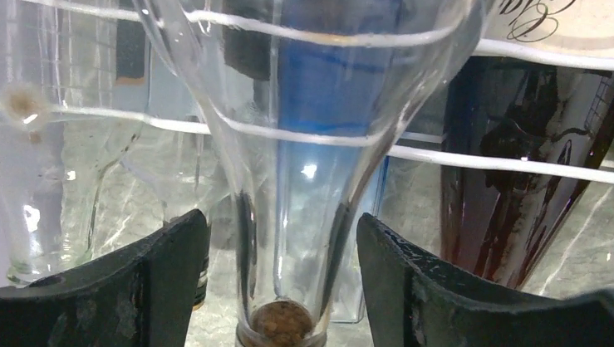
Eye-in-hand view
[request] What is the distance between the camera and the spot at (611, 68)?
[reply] 5.5 inches or so.
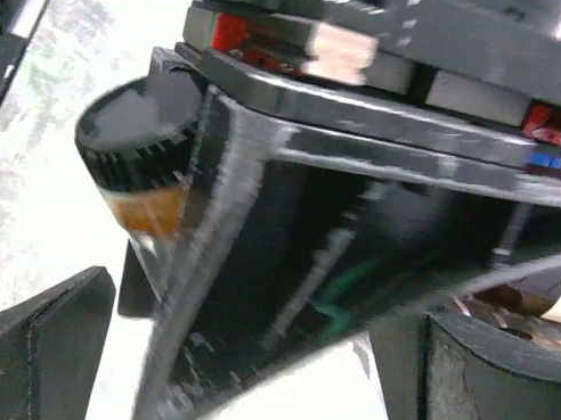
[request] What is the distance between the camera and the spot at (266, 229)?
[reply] 3.2 inches or so.
